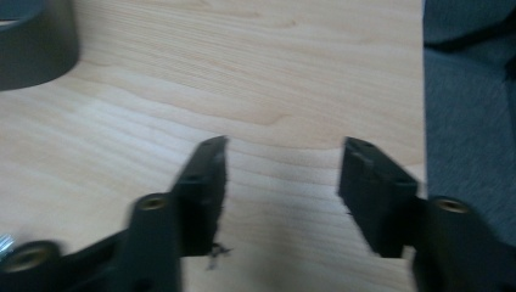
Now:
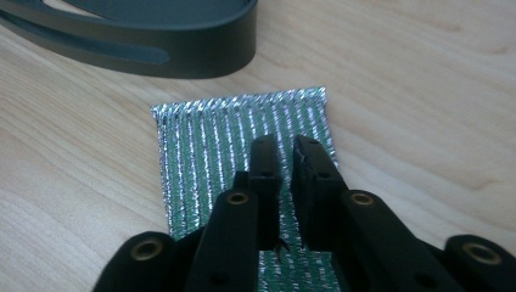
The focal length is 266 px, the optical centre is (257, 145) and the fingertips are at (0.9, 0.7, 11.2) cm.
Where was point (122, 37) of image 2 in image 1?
out of view
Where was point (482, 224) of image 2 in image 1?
[275, 148]
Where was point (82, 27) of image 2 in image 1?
out of view
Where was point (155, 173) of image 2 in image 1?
out of view
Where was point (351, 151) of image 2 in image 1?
[160, 117]
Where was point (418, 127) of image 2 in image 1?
[221, 88]
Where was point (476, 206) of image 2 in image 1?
[270, 136]
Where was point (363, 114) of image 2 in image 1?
[173, 88]
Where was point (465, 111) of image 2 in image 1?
[262, 69]
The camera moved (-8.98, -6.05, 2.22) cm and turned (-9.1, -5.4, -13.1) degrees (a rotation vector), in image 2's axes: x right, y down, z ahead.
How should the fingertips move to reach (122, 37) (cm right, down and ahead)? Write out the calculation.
Same point in image 1: out of view, so can't triangulate
Estimated depth ≈ 12.8 cm
Right of the camera = (x - centre x) · depth / focal length = (122 - 257) · 12.8 / 266 = -6.5 cm
Down from the camera = (y - centre y) · depth / focal length = (37 - 145) · 12.8 / 266 = -5.2 cm
From the fingertips = (right, down, depth) - fingertips = (-6.5, -5.2, 12.8) - (0.9, 0.7, 11.2) = (-7.4, -5.9, 1.6) cm
Between the fingers? no
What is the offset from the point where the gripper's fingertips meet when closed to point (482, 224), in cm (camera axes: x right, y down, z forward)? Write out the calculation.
Same point in image 1: (275, 148)
Lens distortion: small
Corrected for the turn = (275, 148) rotated by (9.1, 5.4, 13.1) degrees = (304, 113)
Disparity in x = 304 - 482 = -178 px
Pixels from centre = 304 - 257 = 47 px
Depth = (focal length · move right - pixels from centre · move ahead) / disparity = (266 · (-8.98) - 47 · 2.22) / (-178) = (-2388.68 - 104.34) / (-178) = -2493.02 / (-178) = 14.0 cm
Right of the camera ≈ 12.0 cm
Down from the camera ≈ 4.2 cm
From the fingertips = (right, down, depth) - fingertips = (12.0, 4.2, 14.0) - (0.9, 0.7, 11.2) = (11.1, 3.5, 2.8) cm
Between the fingers? no
